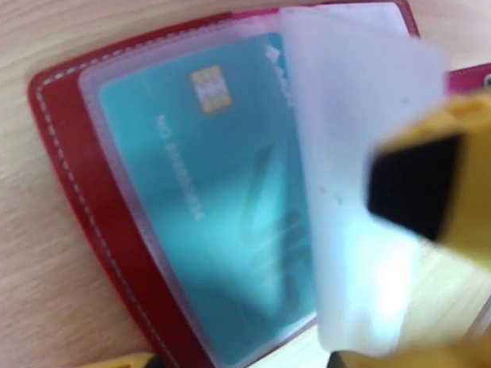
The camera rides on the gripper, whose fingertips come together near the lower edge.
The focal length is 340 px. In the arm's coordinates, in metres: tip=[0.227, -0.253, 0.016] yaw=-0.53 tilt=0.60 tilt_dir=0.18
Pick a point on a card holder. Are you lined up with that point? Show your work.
Card holder: at (77, 192)
Spot straight below the gripper: (231, 352)
Error right in the picture ≈ -0.042 m
Error up in the picture ≈ 0.052 m
Picture right, in the arm's axes = (cos(yaw), sin(yaw)) = (cos(-0.53), sin(-0.53)) = (0.863, -0.506)
Picture up, in the arm's axes = (-sin(yaw), cos(yaw)) = (0.506, 0.863)
Move = error right · picture right + error up · picture up = -0.042 · (0.863, -0.506) + 0.052 · (0.506, 0.863) = (-0.010, 0.066) m
Goal = tip + move = (0.227, -0.253) + (-0.010, 0.066) = (0.217, -0.187) m
Length of the move = √((-0.010)² + 0.066²) = 0.067 m
Lined up (within 0.02 m)? 0.067 ≥ 0.02, so no
